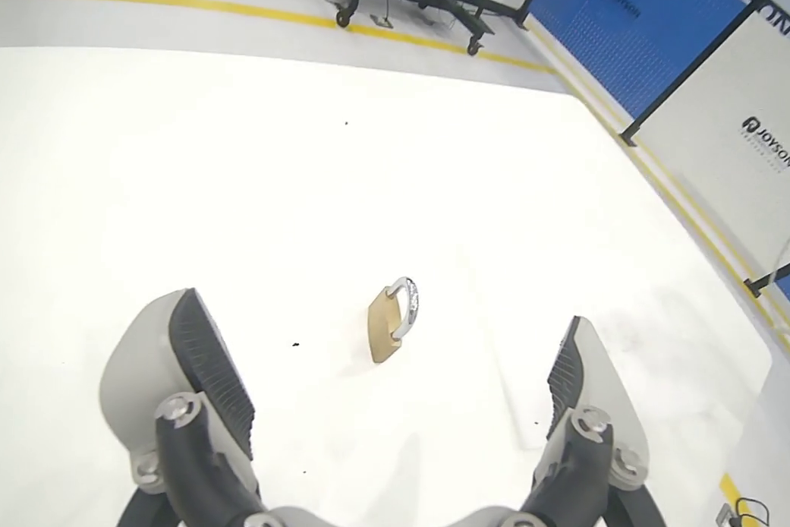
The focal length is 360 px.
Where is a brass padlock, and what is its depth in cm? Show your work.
Position in the image: (386, 325)
Endpoints: (370, 351), (411, 280)
Size in the image = √((411 - 370)² + (351 - 280)²) = 82 px
Real size ≈ 5.7 cm
Depth = focal length · real size / size in the image = 360 · 5.7 / 82 = 25.0 cm
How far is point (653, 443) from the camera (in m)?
0.341
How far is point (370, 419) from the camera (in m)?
0.238
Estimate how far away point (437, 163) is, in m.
0.398
